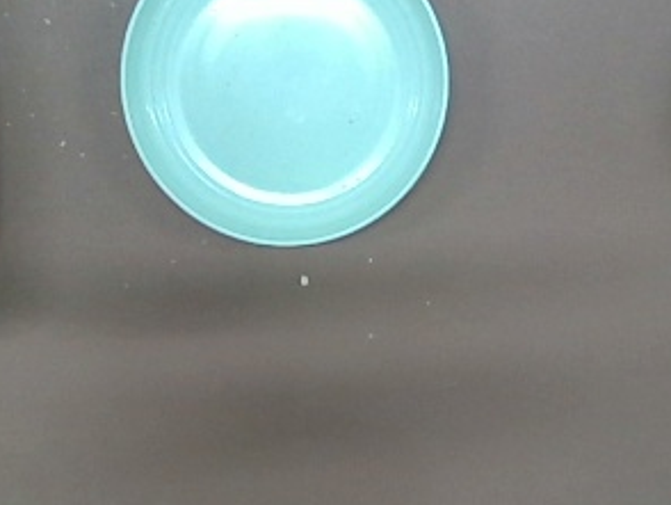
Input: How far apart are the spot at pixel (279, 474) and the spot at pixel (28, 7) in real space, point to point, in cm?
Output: 34.7cm
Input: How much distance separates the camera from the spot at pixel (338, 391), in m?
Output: 0.604m
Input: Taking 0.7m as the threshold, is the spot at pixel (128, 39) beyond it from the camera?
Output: No
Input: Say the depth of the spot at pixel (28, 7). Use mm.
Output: 548mm
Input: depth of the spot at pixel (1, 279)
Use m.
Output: 0.585m
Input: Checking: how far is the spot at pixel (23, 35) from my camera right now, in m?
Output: 0.552m
